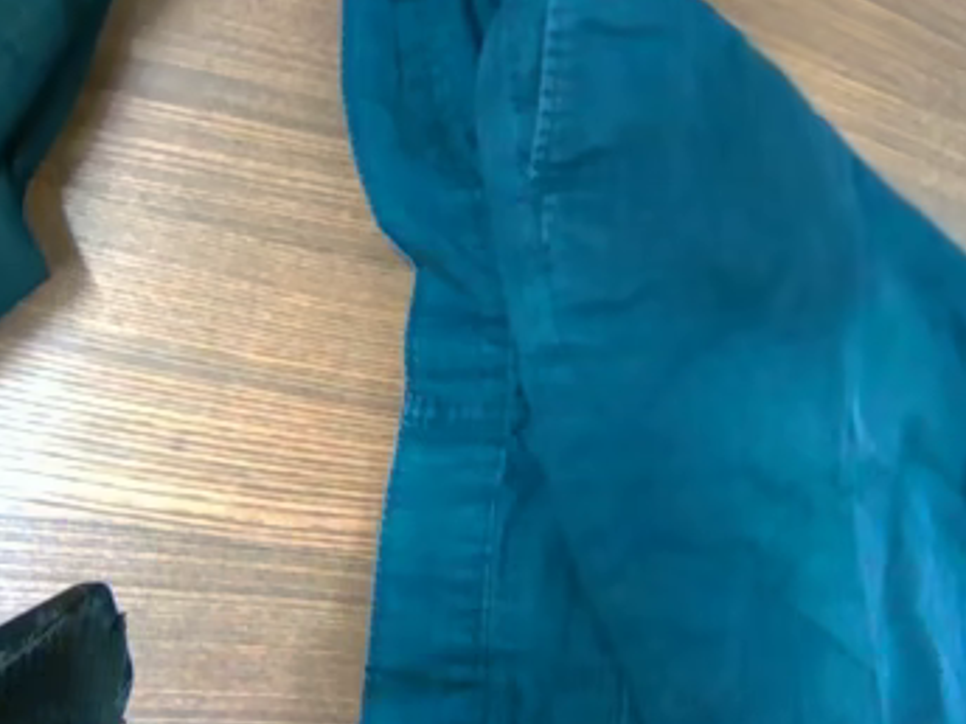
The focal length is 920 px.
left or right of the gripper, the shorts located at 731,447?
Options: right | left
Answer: right
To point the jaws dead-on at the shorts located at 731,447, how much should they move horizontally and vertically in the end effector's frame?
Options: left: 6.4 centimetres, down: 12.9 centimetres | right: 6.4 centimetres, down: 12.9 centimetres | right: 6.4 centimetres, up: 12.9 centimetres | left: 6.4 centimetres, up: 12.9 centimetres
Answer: right: 6.4 centimetres, down: 12.9 centimetres
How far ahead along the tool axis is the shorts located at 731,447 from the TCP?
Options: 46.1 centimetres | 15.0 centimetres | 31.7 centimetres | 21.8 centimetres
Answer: 21.8 centimetres
